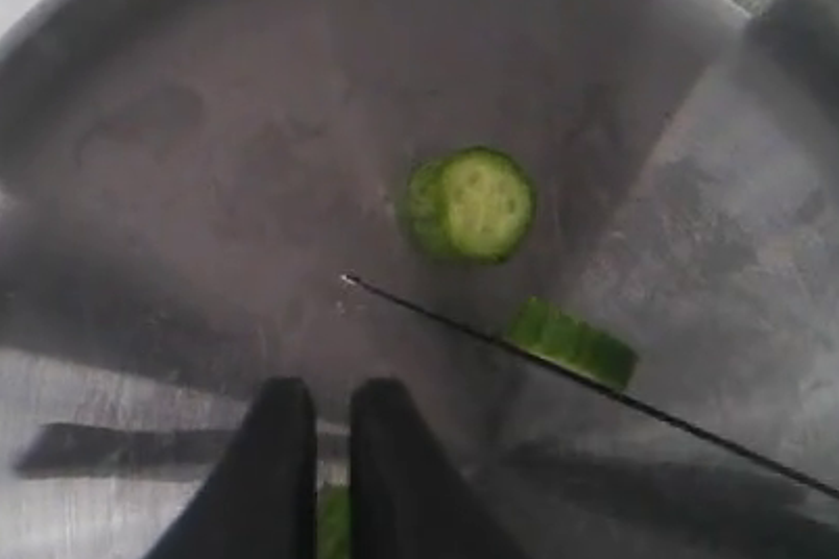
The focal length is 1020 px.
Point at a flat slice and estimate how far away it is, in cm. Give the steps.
Pixel: (470, 203)
Edges: (397, 205), (535, 205)
Span in pixels = 535 - 397 = 138 px
Actual span ≈ 2.9 cm
Depth = focal length × actual span / span in pixels = 1020 × 2.9 / 138 = 21.4 cm
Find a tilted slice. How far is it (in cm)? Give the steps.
Pixel: (574, 336)
Edges: (515, 316), (631, 373)
Span in pixels = √((631 - 515)² + (373 - 316)²) = 129 px
Actual span ≈ 3.0 cm
Depth = focal length × actual span / span in pixels = 1020 × 3.0 / 129 = 23.7 cm
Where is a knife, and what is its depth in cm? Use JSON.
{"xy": [664, 416], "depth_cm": 23.0}
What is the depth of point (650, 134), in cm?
23.5
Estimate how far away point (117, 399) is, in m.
0.208
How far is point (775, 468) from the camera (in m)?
0.234
